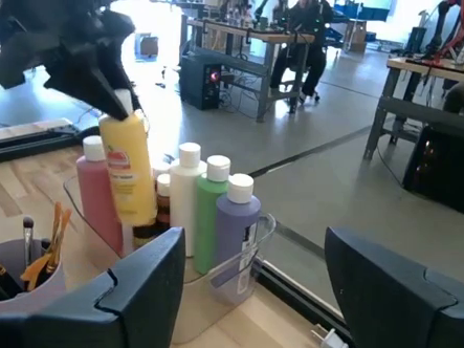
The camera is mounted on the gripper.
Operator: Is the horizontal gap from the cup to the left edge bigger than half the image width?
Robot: no
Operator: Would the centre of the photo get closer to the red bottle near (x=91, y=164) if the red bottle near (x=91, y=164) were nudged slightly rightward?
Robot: yes
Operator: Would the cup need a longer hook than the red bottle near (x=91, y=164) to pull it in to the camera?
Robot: no
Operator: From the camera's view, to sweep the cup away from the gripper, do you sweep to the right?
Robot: no
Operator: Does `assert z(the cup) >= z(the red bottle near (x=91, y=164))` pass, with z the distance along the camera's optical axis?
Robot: no
